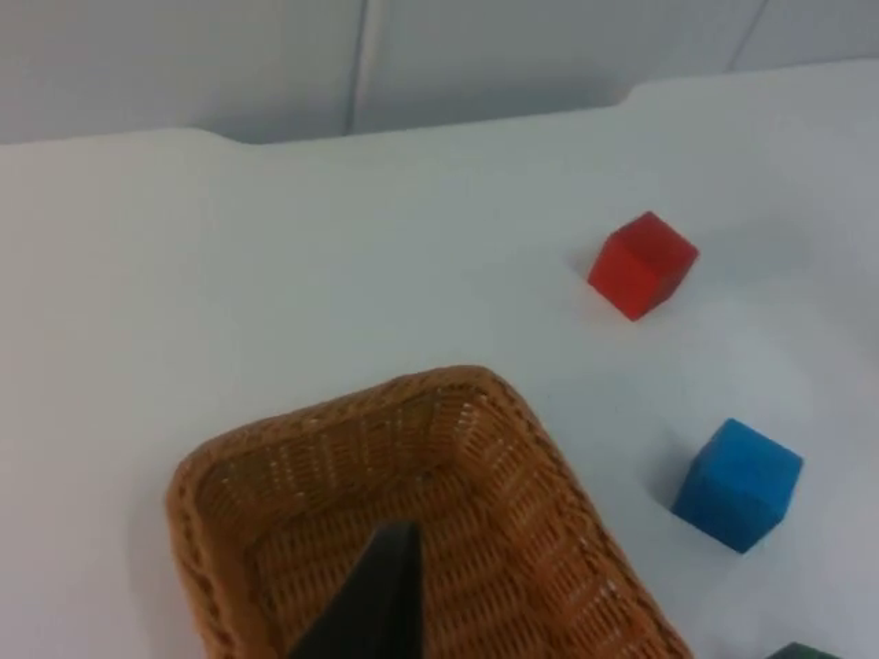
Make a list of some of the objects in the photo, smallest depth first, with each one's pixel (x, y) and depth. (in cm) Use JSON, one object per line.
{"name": "brown wicker basket", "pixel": [269, 518], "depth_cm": 45.0}
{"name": "blue cube", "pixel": [742, 483], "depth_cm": 48.4}
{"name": "red cube", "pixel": [644, 261], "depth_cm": 58.4}

